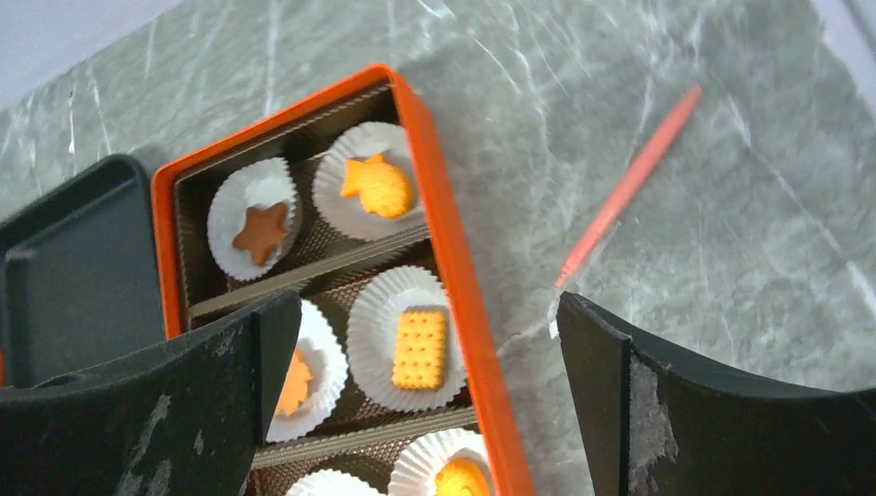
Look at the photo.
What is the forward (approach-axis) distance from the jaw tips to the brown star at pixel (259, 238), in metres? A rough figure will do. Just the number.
0.13

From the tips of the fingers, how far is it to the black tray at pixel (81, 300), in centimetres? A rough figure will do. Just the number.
42

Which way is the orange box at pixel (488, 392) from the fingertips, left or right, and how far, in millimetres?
right by 28

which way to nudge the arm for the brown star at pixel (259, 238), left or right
left

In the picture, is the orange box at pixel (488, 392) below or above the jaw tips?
below

